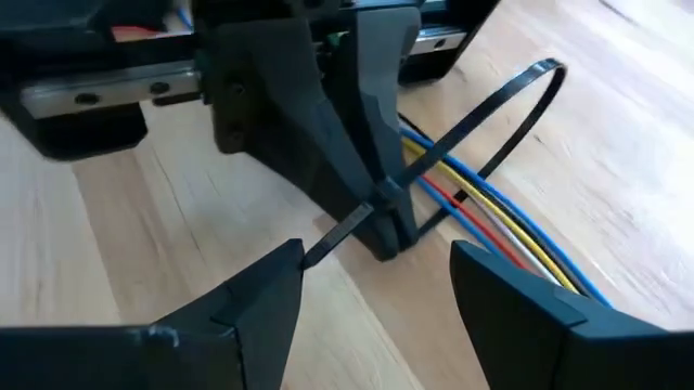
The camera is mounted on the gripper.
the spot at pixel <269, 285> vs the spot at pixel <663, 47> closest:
The spot at pixel <269, 285>
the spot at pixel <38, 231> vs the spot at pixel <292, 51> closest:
The spot at pixel <292, 51>
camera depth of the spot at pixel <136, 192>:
6.6 inches
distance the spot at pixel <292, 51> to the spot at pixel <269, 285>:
2.6 inches
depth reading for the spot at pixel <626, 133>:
6.8 inches
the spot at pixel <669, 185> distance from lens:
6.2 inches
